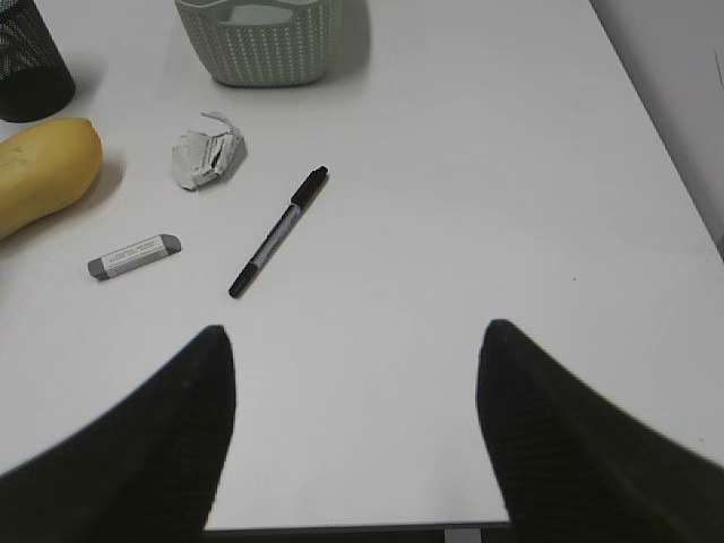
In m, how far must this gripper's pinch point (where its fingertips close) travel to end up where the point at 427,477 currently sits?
0.227

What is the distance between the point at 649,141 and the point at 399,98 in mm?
222

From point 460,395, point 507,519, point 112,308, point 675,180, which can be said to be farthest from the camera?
point 675,180

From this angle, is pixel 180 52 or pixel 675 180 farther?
pixel 180 52

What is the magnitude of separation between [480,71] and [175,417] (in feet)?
1.717

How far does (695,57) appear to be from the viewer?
1.571 ft

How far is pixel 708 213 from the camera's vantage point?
0.447 meters

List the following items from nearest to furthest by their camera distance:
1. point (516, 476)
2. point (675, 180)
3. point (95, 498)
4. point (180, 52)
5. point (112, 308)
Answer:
point (95, 498)
point (516, 476)
point (112, 308)
point (675, 180)
point (180, 52)

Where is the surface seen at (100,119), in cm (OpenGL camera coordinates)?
(-24.5, 12.2, -51.9)

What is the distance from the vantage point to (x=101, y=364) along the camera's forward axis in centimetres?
36.7

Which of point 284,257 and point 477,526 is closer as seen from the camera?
point 477,526

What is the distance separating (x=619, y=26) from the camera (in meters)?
0.591

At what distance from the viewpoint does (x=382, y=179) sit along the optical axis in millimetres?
463

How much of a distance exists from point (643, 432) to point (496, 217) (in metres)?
0.366

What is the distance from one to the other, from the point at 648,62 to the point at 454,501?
453 mm

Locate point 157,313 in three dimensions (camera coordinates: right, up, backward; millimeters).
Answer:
(-144, -44, -390)

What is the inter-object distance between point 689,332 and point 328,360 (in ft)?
0.786

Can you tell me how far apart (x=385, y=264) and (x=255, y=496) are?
0.581 feet

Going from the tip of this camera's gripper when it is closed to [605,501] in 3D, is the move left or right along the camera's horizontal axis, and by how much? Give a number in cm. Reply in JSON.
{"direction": "right", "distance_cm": 3.0}

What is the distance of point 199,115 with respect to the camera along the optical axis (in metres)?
0.516

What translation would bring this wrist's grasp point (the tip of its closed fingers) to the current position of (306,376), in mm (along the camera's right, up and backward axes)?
(-37, -55, -237)

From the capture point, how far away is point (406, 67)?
1.820ft

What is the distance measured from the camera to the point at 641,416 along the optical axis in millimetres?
337

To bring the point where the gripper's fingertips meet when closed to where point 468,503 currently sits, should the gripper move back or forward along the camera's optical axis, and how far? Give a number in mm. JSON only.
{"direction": "forward", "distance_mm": 189}

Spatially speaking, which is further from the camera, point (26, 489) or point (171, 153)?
point (171, 153)

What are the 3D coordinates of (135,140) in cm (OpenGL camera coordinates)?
(-20.5, 9.8, -49.9)

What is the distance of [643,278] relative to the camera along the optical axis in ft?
1.303
